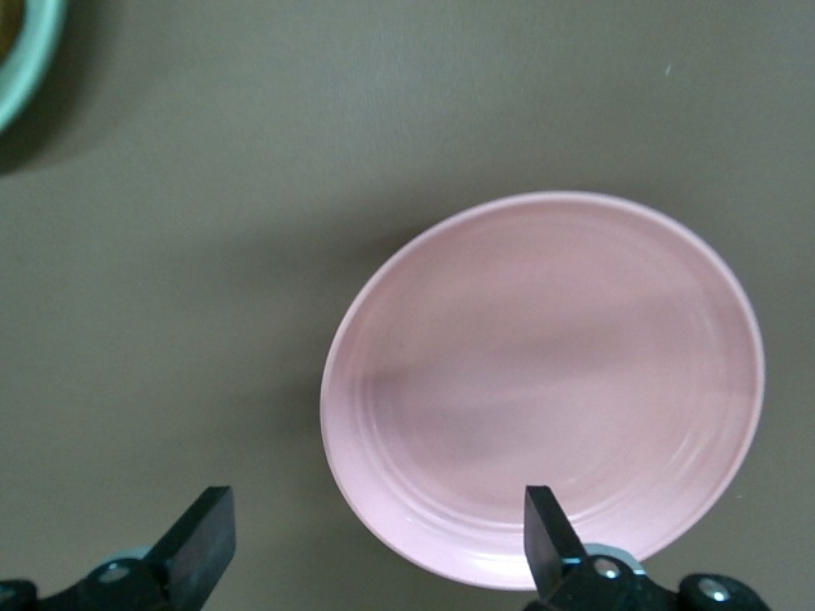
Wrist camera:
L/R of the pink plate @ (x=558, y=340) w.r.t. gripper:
right
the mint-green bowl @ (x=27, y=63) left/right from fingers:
5.4 inches to the left
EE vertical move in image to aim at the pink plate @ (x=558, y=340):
up
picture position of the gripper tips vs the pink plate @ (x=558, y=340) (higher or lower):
lower
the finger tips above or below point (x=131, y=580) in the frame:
above
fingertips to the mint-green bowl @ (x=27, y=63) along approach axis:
1.5 inches
